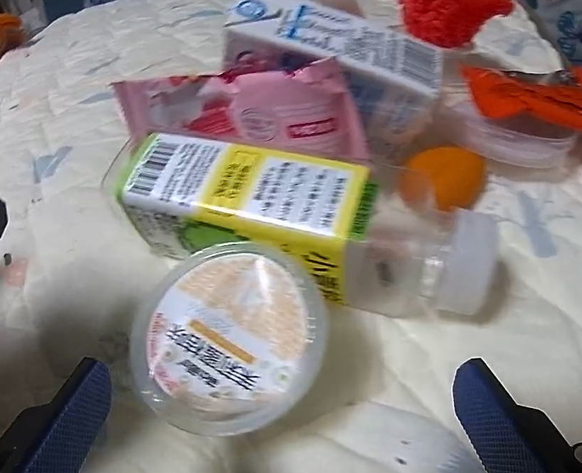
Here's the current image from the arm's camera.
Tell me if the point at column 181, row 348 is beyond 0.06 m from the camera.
yes
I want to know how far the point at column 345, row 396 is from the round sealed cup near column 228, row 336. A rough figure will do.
0.05 m
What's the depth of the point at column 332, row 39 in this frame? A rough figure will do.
0.19 m
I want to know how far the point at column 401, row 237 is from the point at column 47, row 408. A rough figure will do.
0.12 m
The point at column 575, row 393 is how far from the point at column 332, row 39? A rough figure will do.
0.19 m
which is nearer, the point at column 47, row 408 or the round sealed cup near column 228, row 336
the point at column 47, row 408
